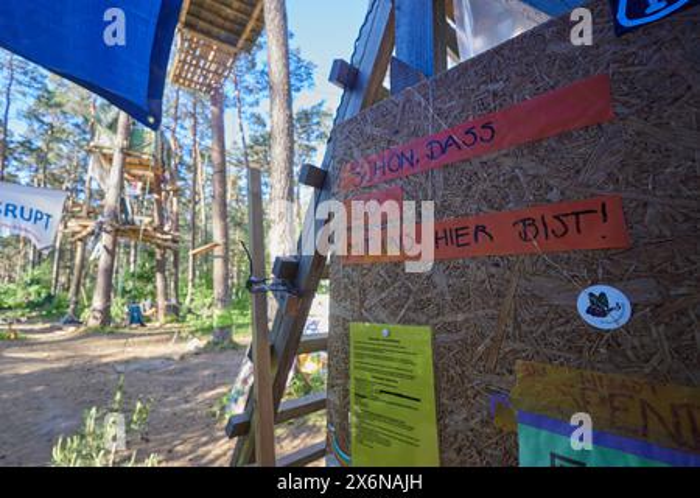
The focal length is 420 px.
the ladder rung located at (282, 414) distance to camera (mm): 1561
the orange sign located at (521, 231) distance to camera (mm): 881
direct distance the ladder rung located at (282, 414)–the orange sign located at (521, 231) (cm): 111.7
